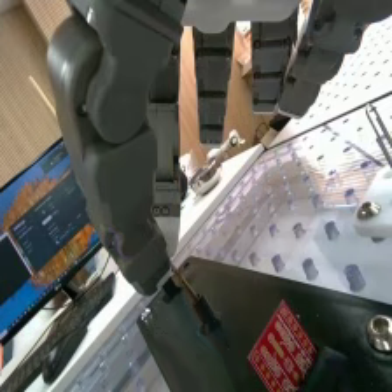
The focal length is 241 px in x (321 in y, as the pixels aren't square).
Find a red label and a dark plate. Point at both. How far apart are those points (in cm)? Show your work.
Red label: pixel (282, 350), depth ~ 7.8 cm
Dark plate: pixel (240, 301), depth ~ 13.4 cm
Offset in the image plane ~ 0.8 cm
Depth offset = 13.4 - 7.8 = 5.6 cm
Distance = sqrt(offset in the image plane**2 + depth offset**2) = sqrt(0.8**2 + 5.6**2) = 5.7 cm
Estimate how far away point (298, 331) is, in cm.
8.0
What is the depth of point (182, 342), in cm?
14.4
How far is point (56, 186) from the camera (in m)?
0.832
